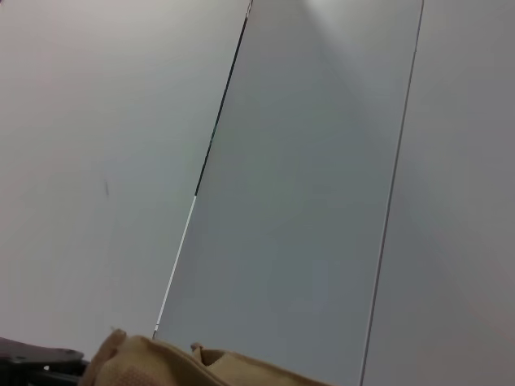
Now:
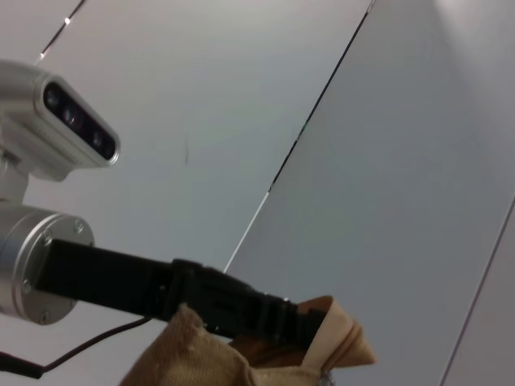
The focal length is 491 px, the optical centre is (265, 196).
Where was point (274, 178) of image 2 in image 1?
[196, 186]
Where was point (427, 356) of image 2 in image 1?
[355, 310]
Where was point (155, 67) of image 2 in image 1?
[57, 110]
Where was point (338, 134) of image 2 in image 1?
[244, 134]
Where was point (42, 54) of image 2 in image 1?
out of view
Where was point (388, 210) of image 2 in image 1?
[300, 193]
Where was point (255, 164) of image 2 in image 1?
[175, 178]
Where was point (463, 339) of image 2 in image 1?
[380, 288]
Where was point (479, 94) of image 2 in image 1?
[354, 76]
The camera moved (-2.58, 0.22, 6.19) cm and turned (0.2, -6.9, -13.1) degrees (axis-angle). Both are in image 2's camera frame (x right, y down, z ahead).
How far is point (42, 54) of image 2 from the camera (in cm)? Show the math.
Match in image 1: out of view, so can't triangulate
Depth ≈ 66.4 cm
